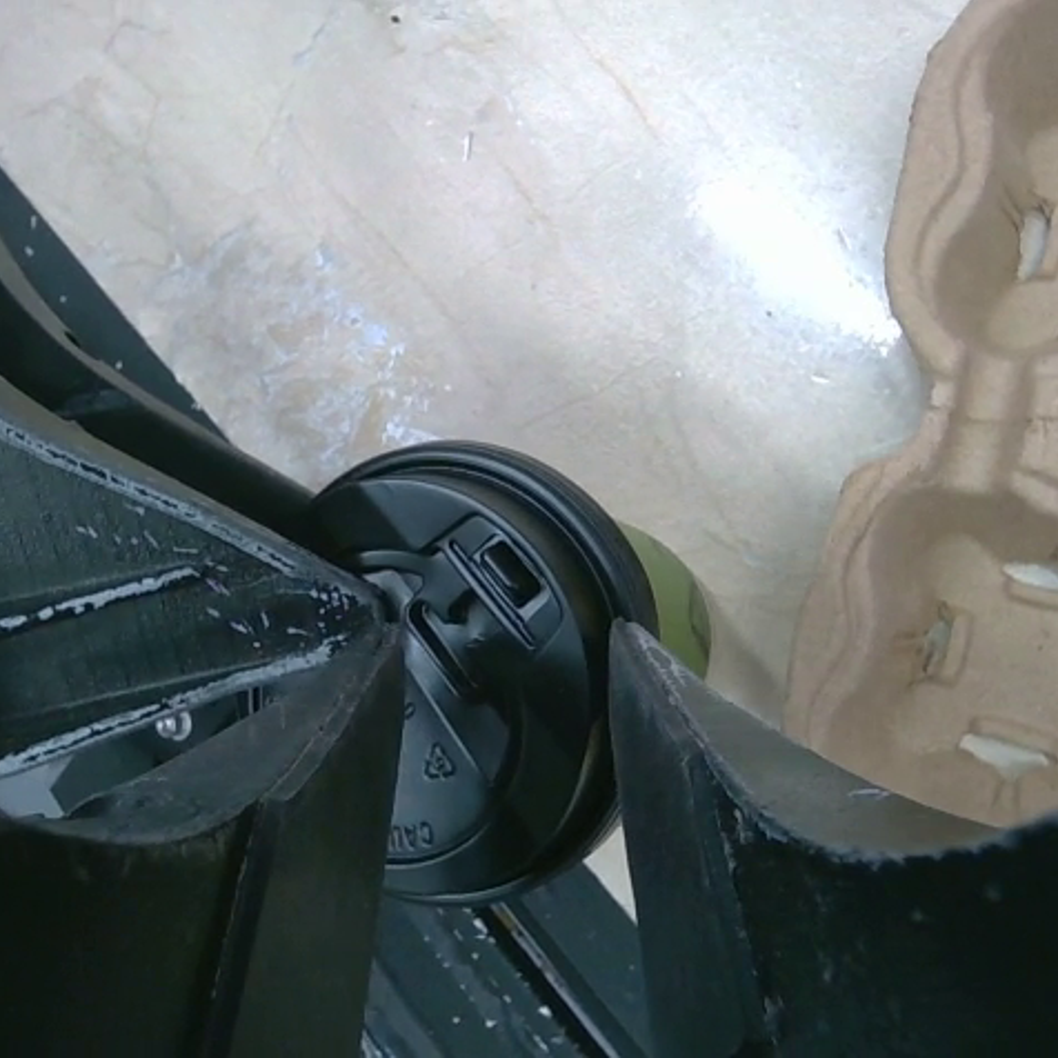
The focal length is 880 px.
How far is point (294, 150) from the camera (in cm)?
33.3
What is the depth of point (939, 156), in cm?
19.4
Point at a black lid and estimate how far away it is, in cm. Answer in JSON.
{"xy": [505, 570], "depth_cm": 15.5}
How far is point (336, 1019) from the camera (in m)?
0.095
